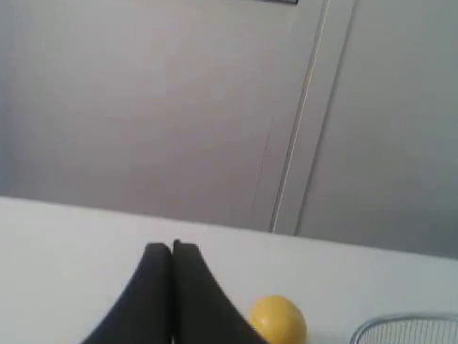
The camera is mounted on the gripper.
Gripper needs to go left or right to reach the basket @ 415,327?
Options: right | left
right
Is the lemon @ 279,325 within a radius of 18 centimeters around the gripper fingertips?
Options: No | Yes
No
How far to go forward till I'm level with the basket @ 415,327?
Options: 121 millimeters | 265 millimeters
265 millimeters
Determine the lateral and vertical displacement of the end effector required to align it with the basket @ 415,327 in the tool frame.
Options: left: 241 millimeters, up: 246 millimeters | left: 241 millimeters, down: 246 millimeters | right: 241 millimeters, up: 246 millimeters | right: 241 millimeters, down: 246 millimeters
right: 241 millimeters, down: 246 millimeters
